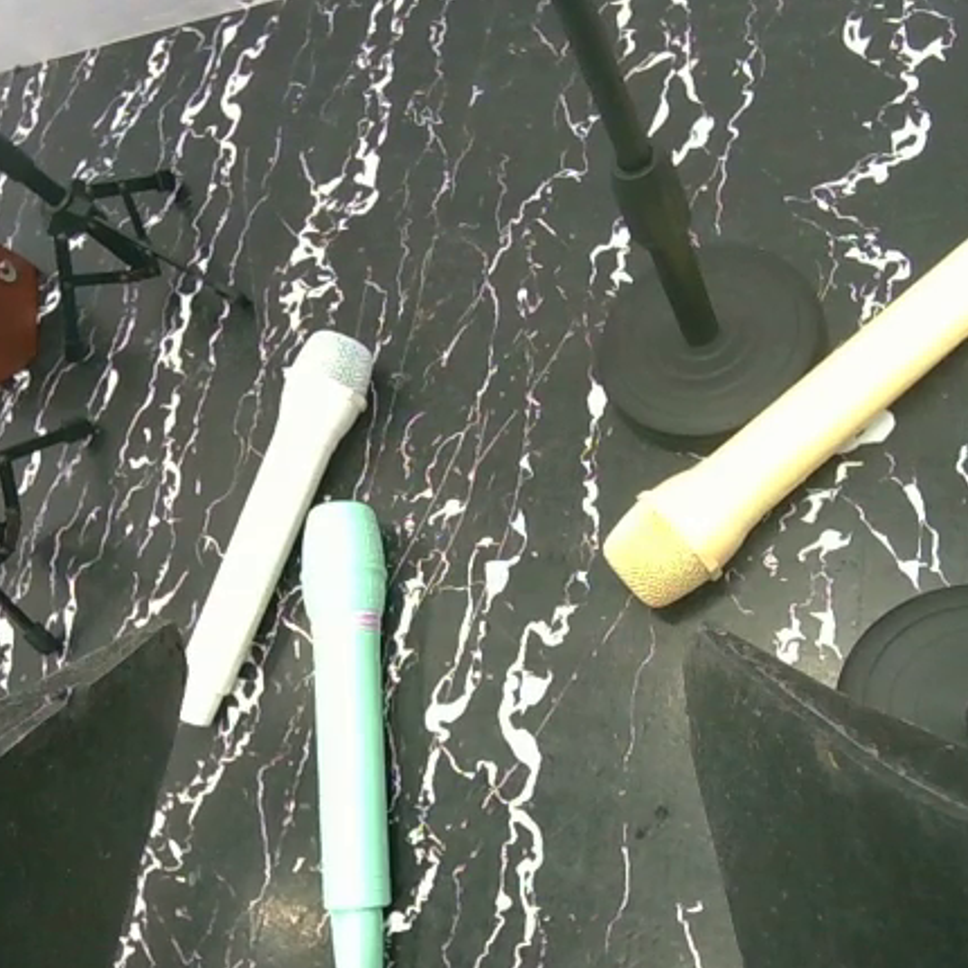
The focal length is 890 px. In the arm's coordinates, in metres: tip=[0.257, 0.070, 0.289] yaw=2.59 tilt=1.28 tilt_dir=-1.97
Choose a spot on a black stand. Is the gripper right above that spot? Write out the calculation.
Black stand: at (689, 381)
Spot straight below the gripper: (716, 788)
Error right in the image ≈ 0.012 m (measured in the arm's xy plane; from this camera angle, the point appears left of the landing spot)
Error up in the image ≈ 0.186 m
Image right, in the arm's axes = (cos(yaw), sin(yaw)) = (cos(2.59), sin(2.59)) = (-0.852, 0.524)
Image up, in the arm's axes = (-sin(yaw), cos(yaw)) = (-0.524, -0.852)
Move = error right · image right + error up · image up = 0.012 · (-0.852, 0.524) + 0.186 · (-0.524, -0.852) = (-0.108, -0.152) m
Goal = tip + move = (0.257, 0.070) + (-0.108, -0.152) = (0.149, -0.082) m
Distance to move = √((-0.108)² + (-0.152)²) = 0.186 m
Lined up (within 0.02 m)? 0.186 ≥ 0.02, so no
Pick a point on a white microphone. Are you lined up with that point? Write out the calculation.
White microphone: at (329, 377)
Spot straight below the gripper: (716, 788)
Error right in the image ≈ -0.177 m
Error up in the image ≈ 0.223 m
Image right, in the arm's axes = (cos(yaw), sin(yaw)) = (cos(2.59), sin(2.59)) = (-0.852, 0.524)
Image up, in the arm's axes = (-sin(yaw), cos(yaw)) = (-0.524, -0.852)
Move = error right · image right + error up · image up = -0.177 · (-0.852, 0.524) + 0.223 · (-0.524, -0.852) = (0.034, -0.283) m
Goal = tip + move = (0.257, 0.070) + (0.034, -0.283) = (0.291, -0.213) m
Distance to move = √(0.034² + (-0.283)²) = 0.285 m
Lined up (within 0.02 m)? 0.285 ≥ 0.02, so no
